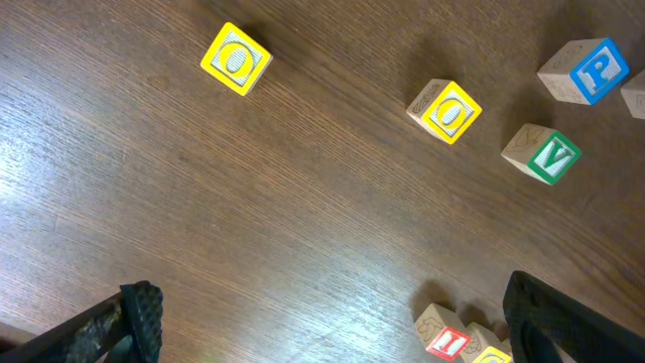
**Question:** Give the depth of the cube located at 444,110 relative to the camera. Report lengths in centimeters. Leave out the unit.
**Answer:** 21.2

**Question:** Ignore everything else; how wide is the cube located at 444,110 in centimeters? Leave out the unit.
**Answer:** 4.1

